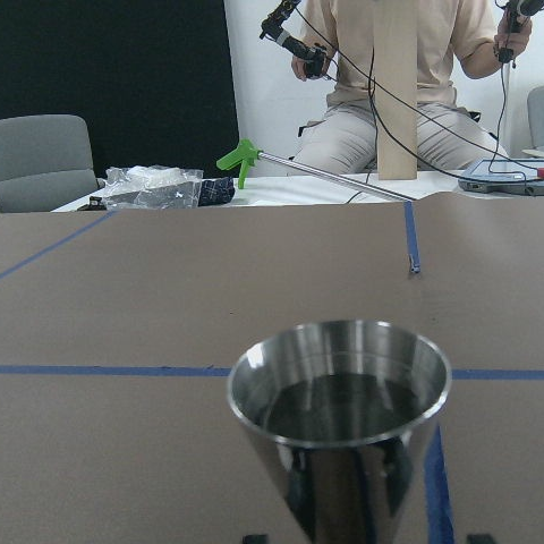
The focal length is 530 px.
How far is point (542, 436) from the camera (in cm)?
26.1
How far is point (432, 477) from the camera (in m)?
0.240
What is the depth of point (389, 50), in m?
1.172
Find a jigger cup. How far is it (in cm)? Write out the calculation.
Position in the image: (336, 401)
Opposite edges: (294, 515), (360, 321)
Apparent size = sqrt((360 - 294)**2 + (515 - 321)**2) = 205 px
Physical size ~ 4.8 cm
Distance = focal length * physical size / apparent size = 530 * 4.8 / 205 = 12.4 cm
